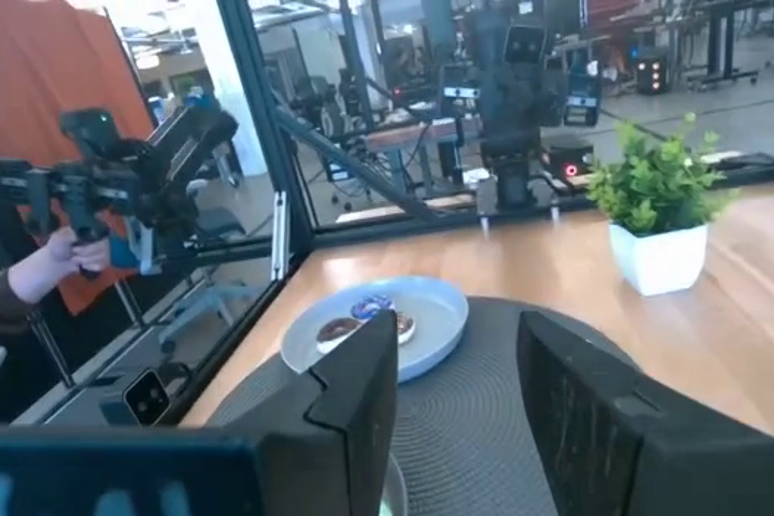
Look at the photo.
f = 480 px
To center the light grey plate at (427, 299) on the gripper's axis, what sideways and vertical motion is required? Move the gripper 10 millimeters right and 169 millimeters down.
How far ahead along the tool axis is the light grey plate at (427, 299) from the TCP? That'd be 395 millimeters.
